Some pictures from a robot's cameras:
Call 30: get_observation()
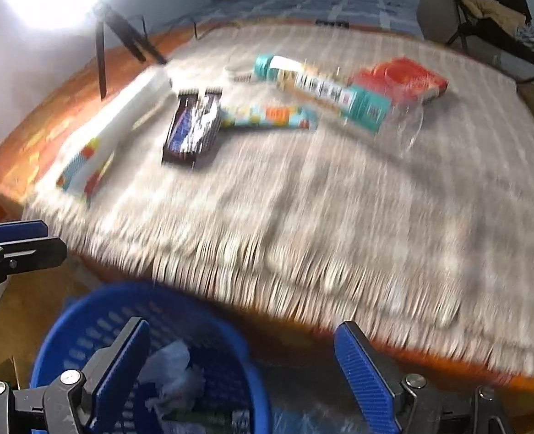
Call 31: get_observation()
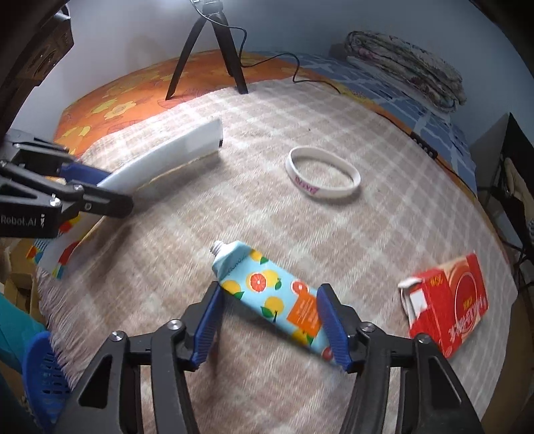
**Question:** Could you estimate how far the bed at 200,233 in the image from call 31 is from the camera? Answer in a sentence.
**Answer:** It's roughly 5.5 inches from the lens.

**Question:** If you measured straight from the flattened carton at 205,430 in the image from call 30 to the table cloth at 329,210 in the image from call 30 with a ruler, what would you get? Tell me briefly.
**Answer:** Straight line: 13.5 inches.

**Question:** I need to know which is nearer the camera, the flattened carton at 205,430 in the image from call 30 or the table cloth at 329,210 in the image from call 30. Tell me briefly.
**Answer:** The table cloth, by the look of it.

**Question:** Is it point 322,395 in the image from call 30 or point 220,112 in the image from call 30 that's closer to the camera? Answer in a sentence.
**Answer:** I'd say point 220,112 in the image from call 30.

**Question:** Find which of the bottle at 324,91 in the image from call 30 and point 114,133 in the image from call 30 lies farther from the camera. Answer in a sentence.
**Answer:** Point 114,133 in the image from call 30 is further.

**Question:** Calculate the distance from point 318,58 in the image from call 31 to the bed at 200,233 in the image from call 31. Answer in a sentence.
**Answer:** My estimate is 40.5 inches.

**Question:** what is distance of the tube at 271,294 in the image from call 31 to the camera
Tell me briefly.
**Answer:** Around 4.6 inches.

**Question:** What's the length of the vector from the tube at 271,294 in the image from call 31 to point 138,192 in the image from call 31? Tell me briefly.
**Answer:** Roughly 5.5 inches in a straight line.

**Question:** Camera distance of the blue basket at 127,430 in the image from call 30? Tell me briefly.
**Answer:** Approximately 11.0 inches.

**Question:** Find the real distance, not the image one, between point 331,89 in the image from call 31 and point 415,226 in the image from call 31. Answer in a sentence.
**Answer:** The distance is about 11.6 inches.

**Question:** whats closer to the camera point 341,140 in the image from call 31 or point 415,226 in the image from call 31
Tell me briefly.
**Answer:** Point 415,226 in the image from call 31, it seems.

